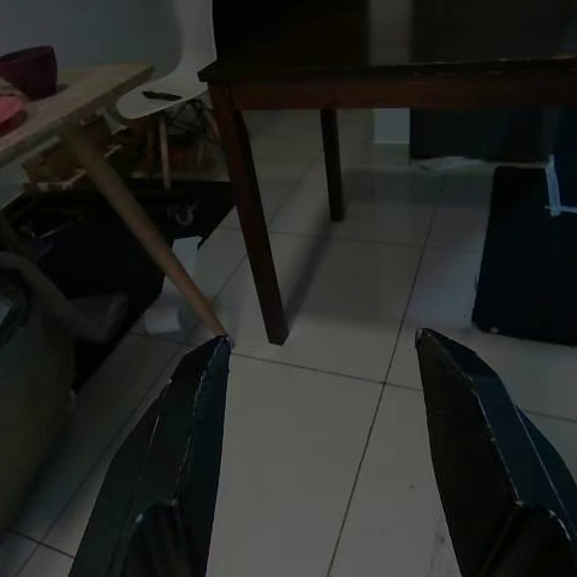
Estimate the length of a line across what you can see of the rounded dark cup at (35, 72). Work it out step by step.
Real size: about 7.4 cm
Edge pixels: (6, 80), (56, 67)
Size in pixels = sqrt((56 - 6)^2 + (80 - 67)^2) = 52 px
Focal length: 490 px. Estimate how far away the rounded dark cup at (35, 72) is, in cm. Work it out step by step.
Distance = focal length * real size / size in pixels = 490 * 7.4 / 52 = 69.7 cm
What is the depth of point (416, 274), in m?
1.26
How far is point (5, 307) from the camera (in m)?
0.79
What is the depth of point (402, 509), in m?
0.81
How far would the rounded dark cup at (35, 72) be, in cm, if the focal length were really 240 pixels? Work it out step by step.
Distance = focal length * real size / size in pixels = 240 * 7.4 / 52 = 34.2 cm
